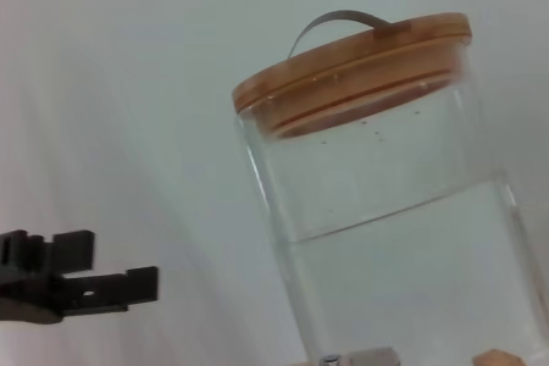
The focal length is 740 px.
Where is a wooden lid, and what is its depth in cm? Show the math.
Position in the image: (365, 73)
Edge pixels: (254, 110), (469, 38)
Apparent span = sqrt((469 - 254)^2 + (110 - 38)^2) = 227 px
Physical span: about 12.6 cm
Depth = focal length * physical span / apparent span = 740 * 12.6 / 227 = 41.1 cm
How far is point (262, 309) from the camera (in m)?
0.832
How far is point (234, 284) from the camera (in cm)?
85.6
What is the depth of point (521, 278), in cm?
39.6
